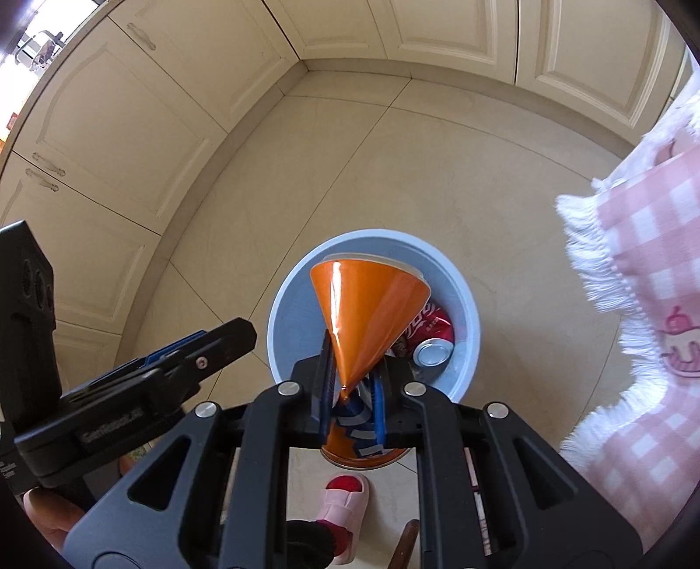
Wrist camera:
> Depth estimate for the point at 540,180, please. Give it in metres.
Roughly 0.508 metres.
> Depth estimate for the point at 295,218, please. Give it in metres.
Roughly 0.692 metres.
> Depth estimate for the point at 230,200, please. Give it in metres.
Roughly 0.809 metres.
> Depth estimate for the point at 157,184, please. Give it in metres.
Roughly 0.674 metres.
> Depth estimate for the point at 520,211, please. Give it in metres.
Roughly 0.508 metres.
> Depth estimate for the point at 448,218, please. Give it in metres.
Roughly 0.561 metres.
